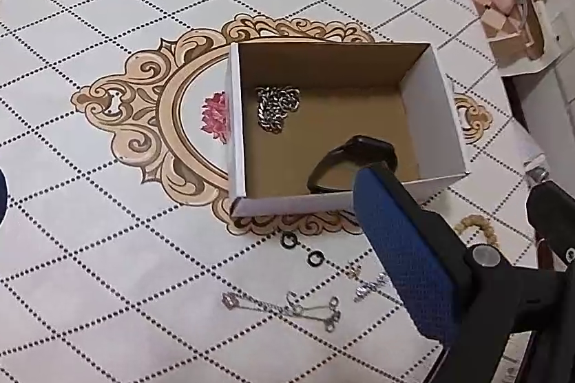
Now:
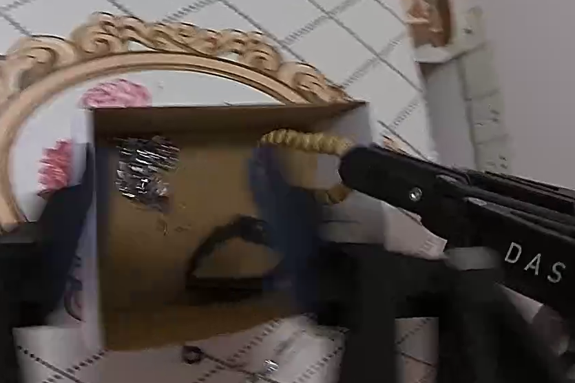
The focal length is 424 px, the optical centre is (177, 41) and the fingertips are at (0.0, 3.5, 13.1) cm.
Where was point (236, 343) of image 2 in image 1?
[351, 251]
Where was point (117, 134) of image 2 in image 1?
[256, 85]
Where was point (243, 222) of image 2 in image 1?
[350, 143]
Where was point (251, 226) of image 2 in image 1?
[355, 142]
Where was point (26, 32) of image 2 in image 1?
[189, 27]
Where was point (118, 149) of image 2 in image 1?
[258, 96]
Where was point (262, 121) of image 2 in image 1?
[358, 68]
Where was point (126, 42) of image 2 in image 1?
[259, 31]
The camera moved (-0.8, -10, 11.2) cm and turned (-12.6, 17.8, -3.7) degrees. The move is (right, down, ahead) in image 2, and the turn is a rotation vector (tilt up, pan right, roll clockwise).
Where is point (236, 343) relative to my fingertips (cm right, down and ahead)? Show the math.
Same point in image 1: (351, 251)
Lens distortion: too large to triangulate
Estimated depth ≈ 23.0 cm
Right of the camera ≈ 4.0 cm
Down from the camera ≈ 20.3 cm
Offset = (right, down, depth) − fingertips = (4.0, 20.3, 23.0) − (0.0, 3.5, 13.1) = (4.0, 16.8, 9.9) cm
Would closing now pinch that exact spot? no
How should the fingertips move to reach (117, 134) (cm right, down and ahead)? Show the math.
Same point in image 1: (256, 85)
Lens distortion: small
Without the rotation = (256, 85) rotated by (12.6, -17.8, 3.7) degrees = (123, -9)
Disparity in y = -9 − 134 = -143 px
Pixels from centre = -9 − 41 = -50 px
Depth = (focal length × move down − pixels from centre × move ahead) / disparity = (424 × (-10) − (-50) × 11.2) / (-143) = (-4240 − (-560)) / (-143) = -3680 / (-143) = 25.7 cm
Right of the camera ≈ -3.7 cm
Down from the camera ≈ 5.8 cm
Offset = (right, down, depth) − fingertips = (-3.7, 5.8, 25.7) − (0.0, 3.5, 13.1) = (-3.7, 2.3, 12.6) cm
Would closing now pinch that exact spot? no
